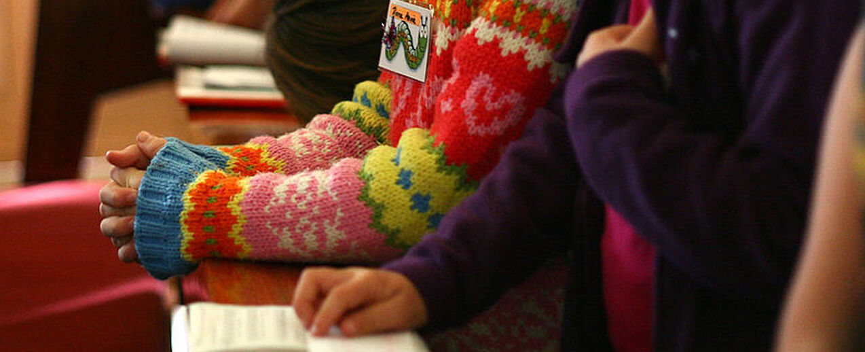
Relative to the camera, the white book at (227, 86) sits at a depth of 1.71m.
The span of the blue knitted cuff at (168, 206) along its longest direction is 0.10m.
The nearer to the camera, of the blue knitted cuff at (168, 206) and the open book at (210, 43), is the blue knitted cuff.
